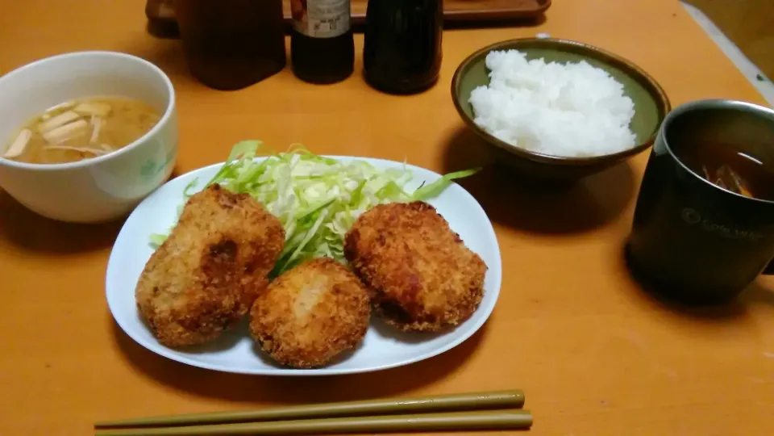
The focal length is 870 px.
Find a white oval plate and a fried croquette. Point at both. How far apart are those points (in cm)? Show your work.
White oval plate: pixel (240, 343), depth ≈ 50.3 cm
Fried croquette: pixel (209, 268), depth ≈ 49.3 cm
Gap in the image plane ≈ 4.7 cm
Depth gap = 50.3 − 49.3 = 1.0 cm
Distance = √(gap in the image plane² + depth gap²) = √(4.7² + 1.0²) = 4.8 cm
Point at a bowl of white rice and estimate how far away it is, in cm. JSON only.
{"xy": [558, 105], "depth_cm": 61.9}
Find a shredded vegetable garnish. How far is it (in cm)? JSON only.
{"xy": [313, 194], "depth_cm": 57.8}
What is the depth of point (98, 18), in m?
0.779
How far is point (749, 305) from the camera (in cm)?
54.2
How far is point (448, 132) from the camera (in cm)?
66.1
